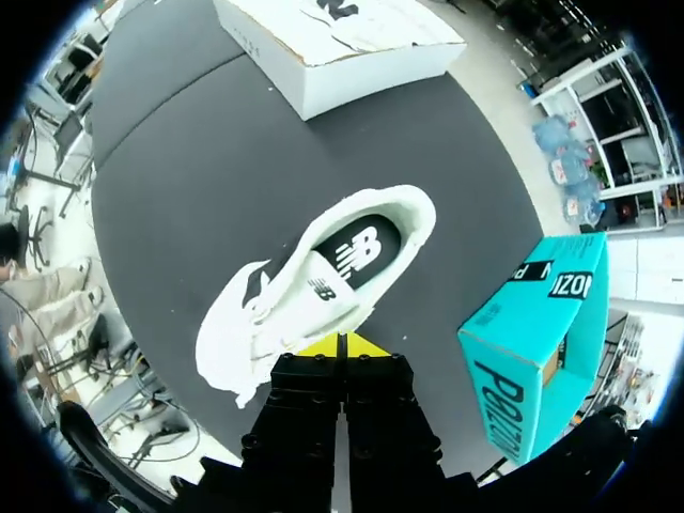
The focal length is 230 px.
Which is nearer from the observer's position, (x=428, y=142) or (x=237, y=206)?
(x=237, y=206)

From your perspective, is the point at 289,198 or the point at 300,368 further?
the point at 289,198

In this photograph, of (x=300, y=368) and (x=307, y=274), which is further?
(x=307, y=274)

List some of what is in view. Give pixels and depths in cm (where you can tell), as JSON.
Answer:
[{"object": "shoe", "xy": [322, 282], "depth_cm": 16.7}, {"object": "dark insole", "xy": [353, 258], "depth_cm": 22.0}, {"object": "teal box", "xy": [529, 354]}, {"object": "white shoebox", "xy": [332, 55]}]

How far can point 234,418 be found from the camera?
9.30 inches

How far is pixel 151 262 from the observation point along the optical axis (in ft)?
0.736

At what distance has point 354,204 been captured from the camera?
18.2 centimetres

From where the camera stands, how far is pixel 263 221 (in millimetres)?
250

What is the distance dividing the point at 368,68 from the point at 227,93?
0.679 feet

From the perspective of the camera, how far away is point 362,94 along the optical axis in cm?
26.4

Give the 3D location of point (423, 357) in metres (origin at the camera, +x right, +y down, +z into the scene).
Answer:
(0.111, 0.148, 0.280)

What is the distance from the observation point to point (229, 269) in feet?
0.796

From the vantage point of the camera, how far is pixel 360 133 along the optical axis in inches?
10.60

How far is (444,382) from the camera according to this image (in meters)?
0.287

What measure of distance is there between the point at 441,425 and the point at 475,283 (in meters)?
0.266

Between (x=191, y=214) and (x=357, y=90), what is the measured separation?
26.8 centimetres

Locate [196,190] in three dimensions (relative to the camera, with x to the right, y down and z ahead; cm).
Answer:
(-18.9, -7.8, 23.7)

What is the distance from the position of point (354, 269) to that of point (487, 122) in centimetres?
37.4
